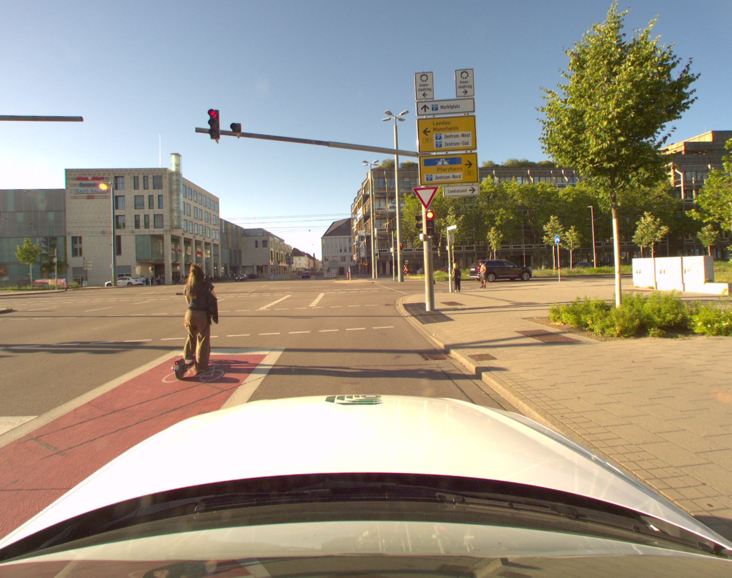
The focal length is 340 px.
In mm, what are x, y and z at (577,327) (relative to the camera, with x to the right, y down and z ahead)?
(4372, 775, 7394)

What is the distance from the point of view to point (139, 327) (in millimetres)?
8881

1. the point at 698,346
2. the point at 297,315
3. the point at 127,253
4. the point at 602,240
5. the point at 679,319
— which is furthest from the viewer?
the point at 602,240

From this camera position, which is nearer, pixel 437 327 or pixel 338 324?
pixel 437 327

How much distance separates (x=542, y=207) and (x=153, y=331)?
66681 mm

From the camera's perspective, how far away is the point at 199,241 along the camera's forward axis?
245ft

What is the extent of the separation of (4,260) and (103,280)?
16756 mm

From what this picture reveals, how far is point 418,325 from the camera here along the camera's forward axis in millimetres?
8927

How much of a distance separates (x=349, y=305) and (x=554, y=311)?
703cm

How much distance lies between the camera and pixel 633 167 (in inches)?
297

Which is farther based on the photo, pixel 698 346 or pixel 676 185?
pixel 676 185

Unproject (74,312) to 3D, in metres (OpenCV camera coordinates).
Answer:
(-11.27, 0.90, 12.64)

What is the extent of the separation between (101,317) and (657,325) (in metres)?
15.2

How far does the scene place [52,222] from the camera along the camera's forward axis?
56645 millimetres

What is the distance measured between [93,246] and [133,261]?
7.22 meters

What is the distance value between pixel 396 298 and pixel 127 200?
63.0m

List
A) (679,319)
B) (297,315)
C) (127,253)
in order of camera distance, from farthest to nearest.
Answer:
(127,253), (297,315), (679,319)

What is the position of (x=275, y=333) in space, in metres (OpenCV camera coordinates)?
(-2.13, 1.02, 7.89)

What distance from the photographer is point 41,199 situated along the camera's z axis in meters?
56.2

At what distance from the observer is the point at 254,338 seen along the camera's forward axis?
7.41m

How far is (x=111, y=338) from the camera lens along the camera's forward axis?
738cm

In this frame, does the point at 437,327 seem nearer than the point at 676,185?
Yes

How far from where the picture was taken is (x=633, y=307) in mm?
6838
